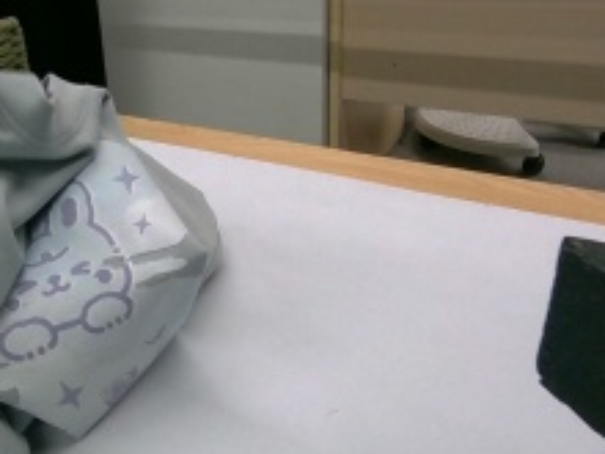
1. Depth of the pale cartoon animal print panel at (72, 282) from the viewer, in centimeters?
22.1
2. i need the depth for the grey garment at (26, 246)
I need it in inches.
9.0
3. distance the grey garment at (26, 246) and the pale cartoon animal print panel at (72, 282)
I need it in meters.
0.028
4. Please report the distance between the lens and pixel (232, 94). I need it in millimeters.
1703
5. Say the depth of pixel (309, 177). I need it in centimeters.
47.0
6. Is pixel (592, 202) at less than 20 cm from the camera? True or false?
false
